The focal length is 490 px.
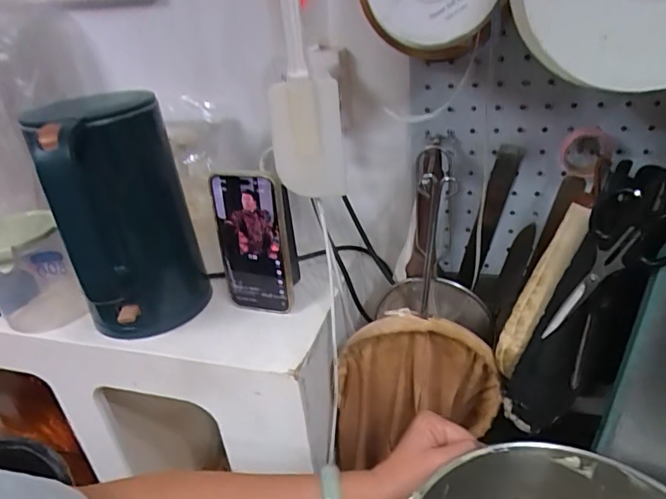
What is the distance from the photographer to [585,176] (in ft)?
1.755

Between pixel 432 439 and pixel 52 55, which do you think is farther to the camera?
pixel 52 55

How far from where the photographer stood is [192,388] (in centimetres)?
53.0

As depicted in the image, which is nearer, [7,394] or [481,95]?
[481,95]

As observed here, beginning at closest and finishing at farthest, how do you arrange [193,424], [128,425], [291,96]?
[291,96], [128,425], [193,424]

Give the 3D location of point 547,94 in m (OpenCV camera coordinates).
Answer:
(0.225, -0.162, 0.523)

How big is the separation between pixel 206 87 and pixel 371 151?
0.236 m

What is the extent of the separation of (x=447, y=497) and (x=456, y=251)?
0.316m

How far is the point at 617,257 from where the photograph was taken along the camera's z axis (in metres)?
0.394

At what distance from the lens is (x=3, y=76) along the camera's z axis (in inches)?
23.85

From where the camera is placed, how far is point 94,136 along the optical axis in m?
0.448

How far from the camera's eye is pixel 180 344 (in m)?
0.530

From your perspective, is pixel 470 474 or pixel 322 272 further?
pixel 322 272

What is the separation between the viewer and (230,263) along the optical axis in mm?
560

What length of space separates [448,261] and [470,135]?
0.167m

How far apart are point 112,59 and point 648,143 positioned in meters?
0.677

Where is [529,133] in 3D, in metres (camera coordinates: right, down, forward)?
(0.216, -0.127, 0.546)

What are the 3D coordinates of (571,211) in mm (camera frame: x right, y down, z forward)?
(226, -36, 474)

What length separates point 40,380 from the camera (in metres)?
0.618

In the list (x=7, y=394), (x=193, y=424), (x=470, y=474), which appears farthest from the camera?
(x=193, y=424)

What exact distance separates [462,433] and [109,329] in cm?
39.8

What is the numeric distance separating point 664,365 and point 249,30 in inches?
19.43

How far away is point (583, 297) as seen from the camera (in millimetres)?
422
